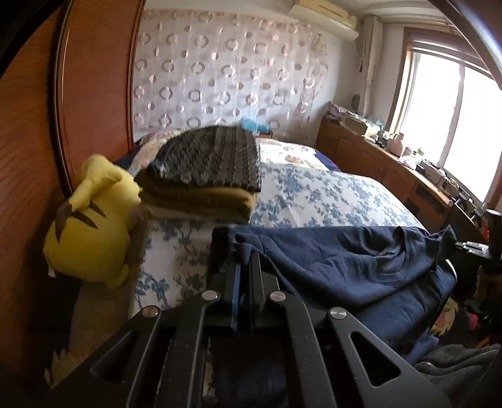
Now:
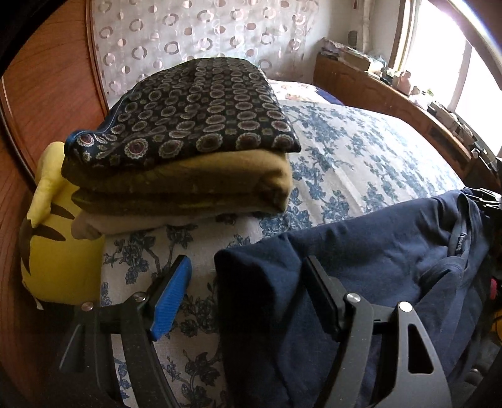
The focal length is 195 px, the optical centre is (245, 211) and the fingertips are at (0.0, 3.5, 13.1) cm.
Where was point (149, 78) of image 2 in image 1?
[184, 134]
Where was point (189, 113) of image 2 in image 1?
[210, 166]
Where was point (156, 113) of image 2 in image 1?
[191, 161]
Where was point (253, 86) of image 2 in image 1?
[247, 155]
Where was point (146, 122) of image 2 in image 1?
[186, 166]
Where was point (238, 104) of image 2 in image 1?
[235, 165]
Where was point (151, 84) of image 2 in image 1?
[186, 140]
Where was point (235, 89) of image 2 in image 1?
[236, 156]
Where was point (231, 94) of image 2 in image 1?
[233, 159]
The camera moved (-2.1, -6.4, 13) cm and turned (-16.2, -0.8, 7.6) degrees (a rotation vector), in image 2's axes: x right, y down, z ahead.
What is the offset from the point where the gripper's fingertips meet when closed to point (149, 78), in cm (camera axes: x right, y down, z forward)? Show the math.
In image 1: (184, 134)
Lens distortion: too large to triangulate
Estimated depth ≈ 20.1 cm
Right of the camera ≈ -13.6 cm
Down from the camera ≈ -18.7 cm
Offset = (right, down, depth) − fingertips = (-13.6, -18.7, 20.1) − (0.0, 3.5, 13.1) = (-13.6, -22.2, 7.0) cm
Between the fingers? no
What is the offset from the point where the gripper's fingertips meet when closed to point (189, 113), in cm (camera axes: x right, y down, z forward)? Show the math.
In image 1: (210, 166)
Lens distortion: too large to triangulate
Estimated depth ≈ 13.8 cm
Right of the camera ≈ -4.6 cm
Down from the camera ≈ -7.9 cm
Offset = (right, down, depth) − fingertips = (-4.6, -7.9, 13.8) − (0.0, 3.5, 13.1) = (-4.6, -11.4, 0.7) cm
Between the fingers? no
